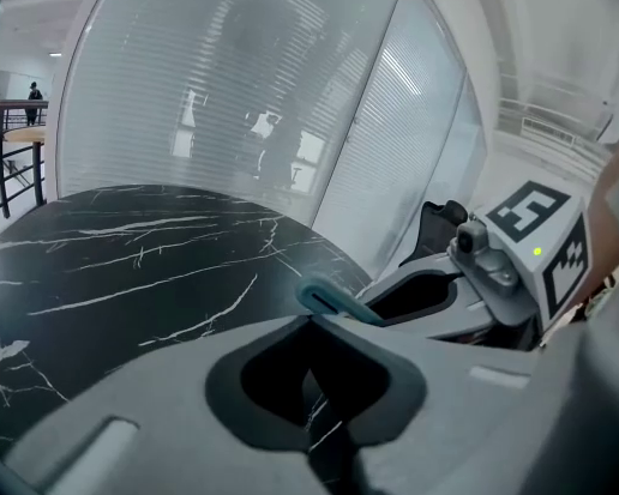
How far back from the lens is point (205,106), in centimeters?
It's 44.2 cm away.
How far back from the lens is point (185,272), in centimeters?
The camera is 25.8 cm from point (185,272).
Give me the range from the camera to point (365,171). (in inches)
It's about 37.4 in away.
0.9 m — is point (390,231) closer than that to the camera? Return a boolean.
false
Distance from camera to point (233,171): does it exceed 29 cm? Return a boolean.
true
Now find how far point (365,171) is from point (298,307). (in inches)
Best guess: 35.8 in.
